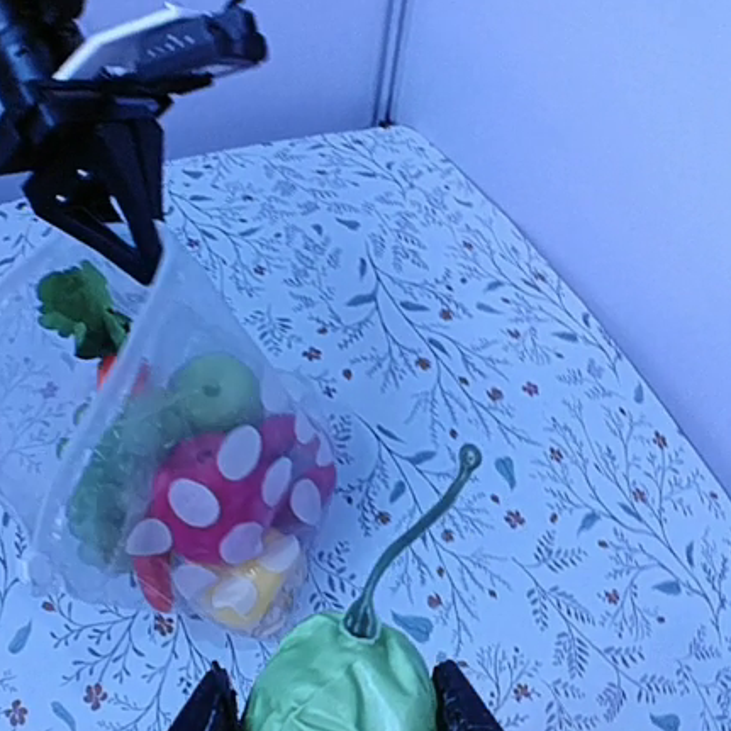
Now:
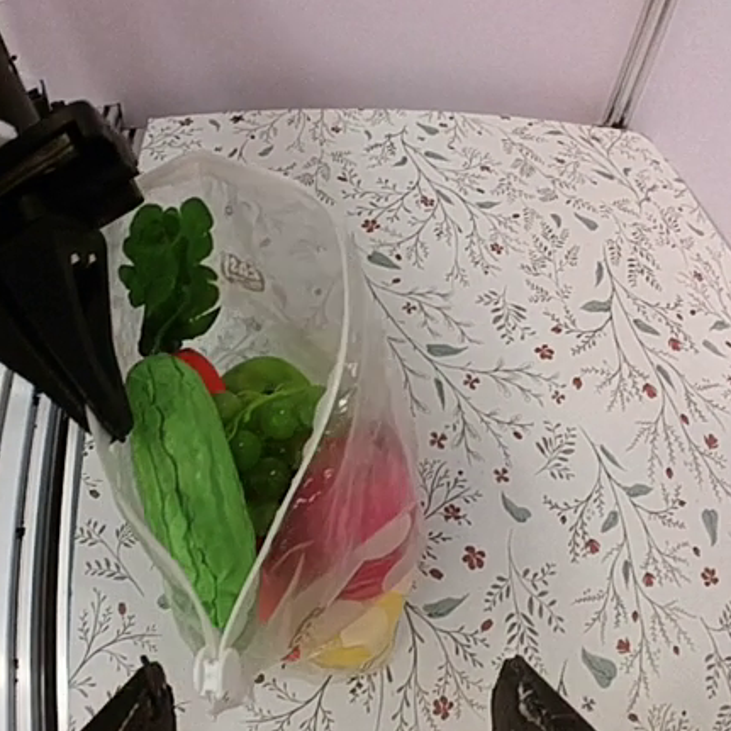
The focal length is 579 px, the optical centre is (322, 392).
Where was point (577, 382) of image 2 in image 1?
[347, 373]
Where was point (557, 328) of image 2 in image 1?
[322, 329]
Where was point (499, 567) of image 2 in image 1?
hidden
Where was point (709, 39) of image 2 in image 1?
[446, 23]
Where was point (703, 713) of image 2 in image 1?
[537, 645]
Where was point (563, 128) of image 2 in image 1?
[325, 140]
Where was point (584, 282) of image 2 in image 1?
[347, 280]
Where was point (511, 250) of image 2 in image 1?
[274, 268]
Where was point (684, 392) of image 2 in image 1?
[460, 357]
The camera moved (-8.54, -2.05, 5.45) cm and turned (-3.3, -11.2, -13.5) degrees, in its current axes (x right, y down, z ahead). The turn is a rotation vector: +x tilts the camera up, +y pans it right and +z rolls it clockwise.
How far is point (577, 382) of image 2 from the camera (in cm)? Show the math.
Same point in image 1: (347, 373)
Lens distortion: too large to triangulate
Depth by eye ~ 45.9 cm
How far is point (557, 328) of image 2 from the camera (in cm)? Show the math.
Same point in image 1: (322, 329)
Lens distortion: too large to triangulate
Depth by eye ~ 48.9 cm
